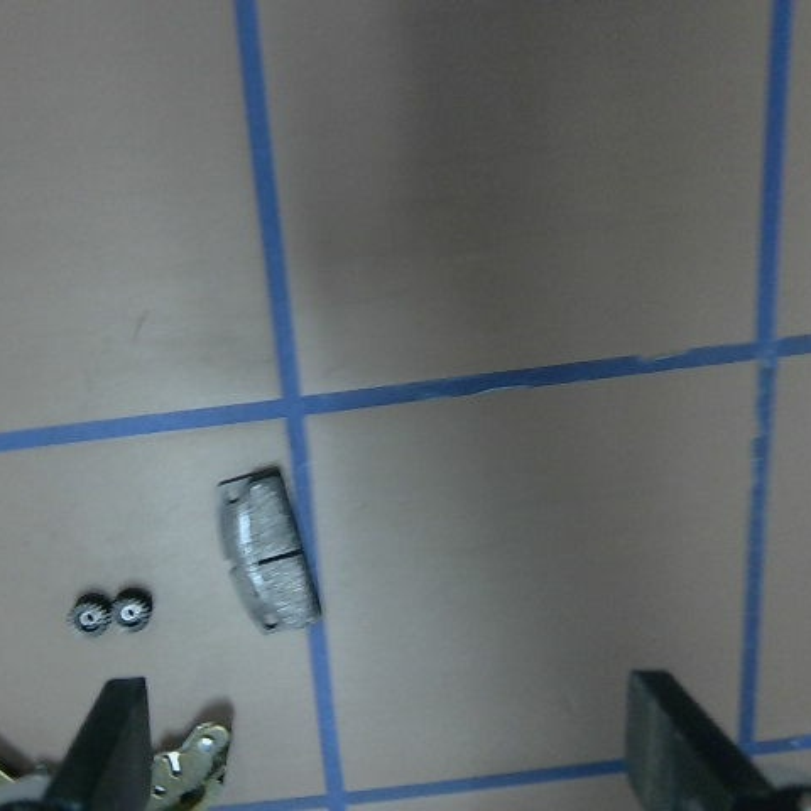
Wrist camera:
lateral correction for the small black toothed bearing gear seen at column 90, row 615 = left
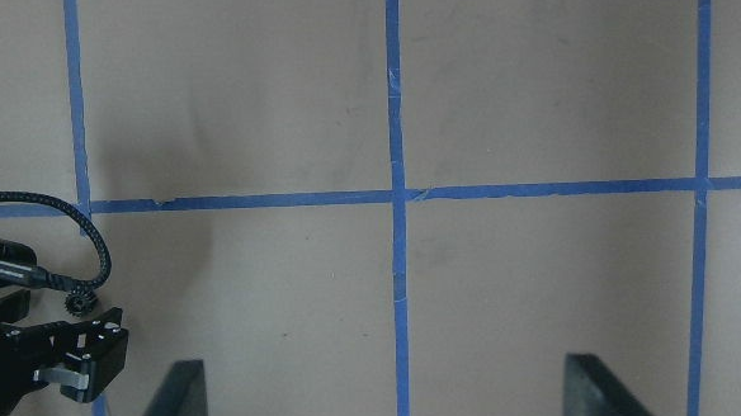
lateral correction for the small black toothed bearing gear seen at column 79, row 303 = left
